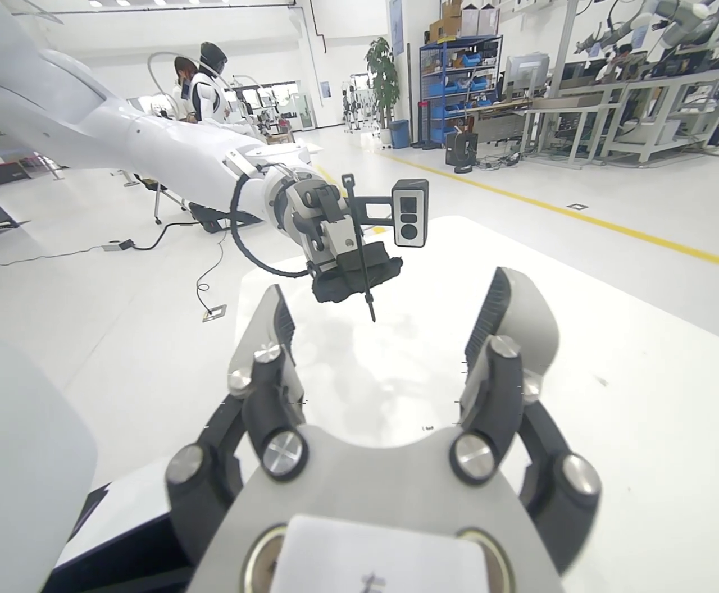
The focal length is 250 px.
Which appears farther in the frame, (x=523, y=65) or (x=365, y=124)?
(x=365, y=124)

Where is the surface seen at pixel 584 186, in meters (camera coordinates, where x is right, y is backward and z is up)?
(2.057, -2.527, 0.923)

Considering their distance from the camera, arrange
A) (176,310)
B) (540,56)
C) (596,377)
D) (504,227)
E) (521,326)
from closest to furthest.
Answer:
(521,326) → (596,377) → (176,310) → (504,227) → (540,56)

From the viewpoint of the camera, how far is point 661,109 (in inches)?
99.97

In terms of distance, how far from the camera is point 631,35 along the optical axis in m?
2.61

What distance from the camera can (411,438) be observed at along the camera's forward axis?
0.26 m

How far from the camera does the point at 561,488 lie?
0.06 m

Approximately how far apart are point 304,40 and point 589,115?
5.57 meters

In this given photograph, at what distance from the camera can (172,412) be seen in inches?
41.93

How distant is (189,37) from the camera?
15.360ft

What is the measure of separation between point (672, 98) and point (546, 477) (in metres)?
4.13

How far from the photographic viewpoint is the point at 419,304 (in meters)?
0.42

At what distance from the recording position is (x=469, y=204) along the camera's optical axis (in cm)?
248.9

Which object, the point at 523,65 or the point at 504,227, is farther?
the point at 523,65

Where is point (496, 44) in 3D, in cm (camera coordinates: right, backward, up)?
(178.9, -388.2, 361.3)

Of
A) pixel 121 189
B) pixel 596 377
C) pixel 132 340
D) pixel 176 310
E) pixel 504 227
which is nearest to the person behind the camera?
pixel 596 377

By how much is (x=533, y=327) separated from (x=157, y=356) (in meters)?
1.80

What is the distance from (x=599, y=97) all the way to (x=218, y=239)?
4473 mm

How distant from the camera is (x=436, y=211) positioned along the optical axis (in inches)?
96.04

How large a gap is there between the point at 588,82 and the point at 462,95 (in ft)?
5.41

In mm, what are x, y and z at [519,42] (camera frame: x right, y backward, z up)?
(2190, -3945, 3708)

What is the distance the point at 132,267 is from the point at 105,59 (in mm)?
5207

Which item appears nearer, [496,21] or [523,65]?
[523,65]
